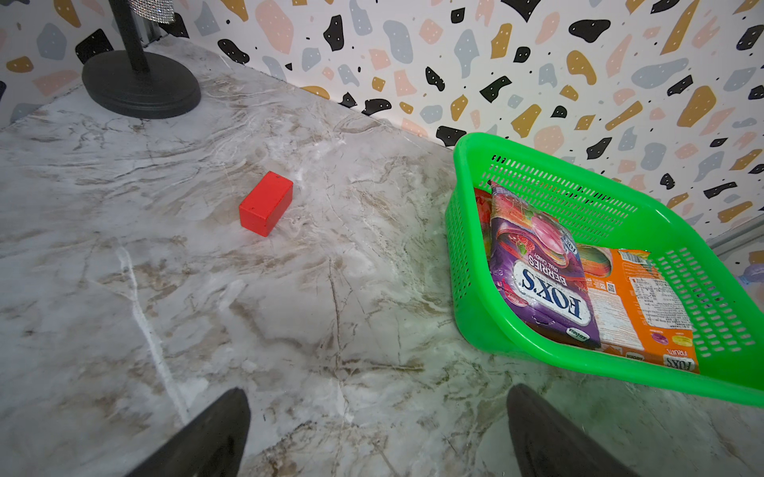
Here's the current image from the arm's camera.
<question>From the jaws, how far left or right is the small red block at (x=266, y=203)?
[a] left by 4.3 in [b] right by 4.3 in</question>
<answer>[a]</answer>
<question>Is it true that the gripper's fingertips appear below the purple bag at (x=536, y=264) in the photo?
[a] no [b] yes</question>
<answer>[b]</answer>
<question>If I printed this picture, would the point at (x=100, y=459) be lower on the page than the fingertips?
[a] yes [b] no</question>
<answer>[a]</answer>
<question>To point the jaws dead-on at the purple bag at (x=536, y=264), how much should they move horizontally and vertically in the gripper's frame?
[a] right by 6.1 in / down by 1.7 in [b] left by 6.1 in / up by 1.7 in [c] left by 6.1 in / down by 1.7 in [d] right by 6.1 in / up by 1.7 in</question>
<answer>[a]</answer>
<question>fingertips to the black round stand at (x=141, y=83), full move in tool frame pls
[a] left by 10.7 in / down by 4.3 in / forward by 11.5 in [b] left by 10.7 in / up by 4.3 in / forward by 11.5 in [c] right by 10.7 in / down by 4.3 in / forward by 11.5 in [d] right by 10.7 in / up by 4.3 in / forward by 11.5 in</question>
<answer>[b]</answer>
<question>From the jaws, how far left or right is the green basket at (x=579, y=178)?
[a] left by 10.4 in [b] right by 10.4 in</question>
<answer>[b]</answer>
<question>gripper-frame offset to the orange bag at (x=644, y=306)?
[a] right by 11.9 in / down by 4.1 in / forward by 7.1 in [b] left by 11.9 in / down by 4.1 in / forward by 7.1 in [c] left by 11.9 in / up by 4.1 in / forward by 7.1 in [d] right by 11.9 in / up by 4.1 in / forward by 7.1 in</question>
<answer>[a]</answer>
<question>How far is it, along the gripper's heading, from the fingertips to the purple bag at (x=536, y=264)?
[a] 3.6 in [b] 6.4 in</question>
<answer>[b]</answer>
